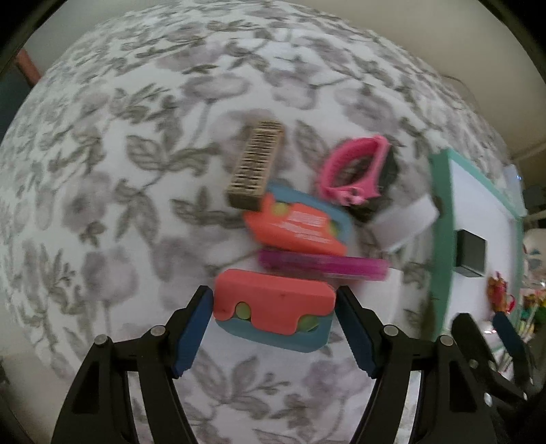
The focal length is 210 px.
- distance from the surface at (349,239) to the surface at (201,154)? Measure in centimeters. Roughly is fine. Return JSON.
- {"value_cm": 13}
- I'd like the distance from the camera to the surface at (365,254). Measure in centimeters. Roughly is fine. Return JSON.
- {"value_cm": 15}
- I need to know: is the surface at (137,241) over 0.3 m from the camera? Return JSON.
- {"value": false}
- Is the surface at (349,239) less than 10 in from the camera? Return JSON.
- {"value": true}
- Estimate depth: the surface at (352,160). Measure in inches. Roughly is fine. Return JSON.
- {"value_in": 6}
